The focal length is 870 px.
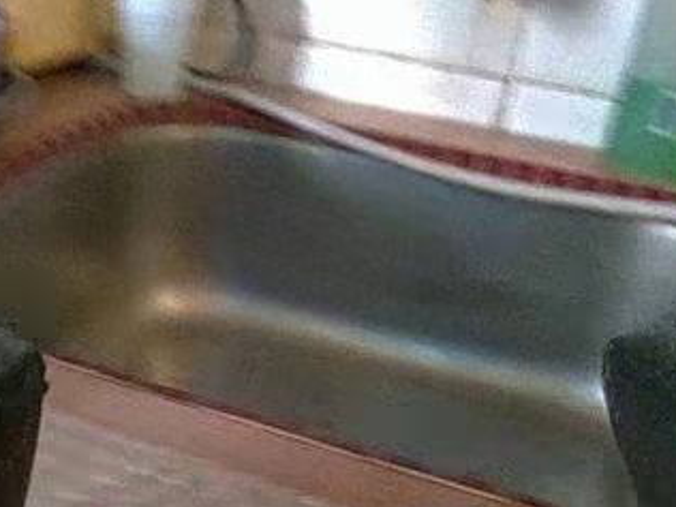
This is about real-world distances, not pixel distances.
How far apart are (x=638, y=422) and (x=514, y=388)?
1.619 ft

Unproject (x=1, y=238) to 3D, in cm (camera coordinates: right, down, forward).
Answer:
(-17.9, -0.8, 44.2)

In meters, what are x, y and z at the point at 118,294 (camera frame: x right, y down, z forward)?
(-0.150, 0.028, 0.575)

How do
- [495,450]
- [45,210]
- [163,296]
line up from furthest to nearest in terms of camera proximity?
[163,296]
[495,450]
[45,210]

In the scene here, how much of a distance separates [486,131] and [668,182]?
126mm

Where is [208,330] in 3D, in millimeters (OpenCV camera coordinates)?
(-93, 55, 606)

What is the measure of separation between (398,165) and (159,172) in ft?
0.52

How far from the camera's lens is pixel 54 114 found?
1.727ft

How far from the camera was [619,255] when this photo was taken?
53.3 centimetres

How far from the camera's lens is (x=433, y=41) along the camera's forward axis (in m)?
0.62

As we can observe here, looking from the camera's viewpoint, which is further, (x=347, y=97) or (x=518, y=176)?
(x=347, y=97)

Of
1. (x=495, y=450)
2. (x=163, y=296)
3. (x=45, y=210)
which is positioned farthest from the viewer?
(x=163, y=296)

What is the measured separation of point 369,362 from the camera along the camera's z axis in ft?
1.96

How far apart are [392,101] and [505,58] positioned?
8.5cm

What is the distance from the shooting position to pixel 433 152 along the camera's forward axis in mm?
566

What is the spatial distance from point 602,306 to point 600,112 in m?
0.14

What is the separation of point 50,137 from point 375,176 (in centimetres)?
20.5

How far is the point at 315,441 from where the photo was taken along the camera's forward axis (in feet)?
0.85

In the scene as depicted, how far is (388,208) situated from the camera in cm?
56.8

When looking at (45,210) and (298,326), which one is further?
(298,326)

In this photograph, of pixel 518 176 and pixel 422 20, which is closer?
pixel 518 176

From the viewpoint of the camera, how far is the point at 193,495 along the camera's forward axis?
22.9 centimetres

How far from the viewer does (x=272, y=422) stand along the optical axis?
0.27 meters
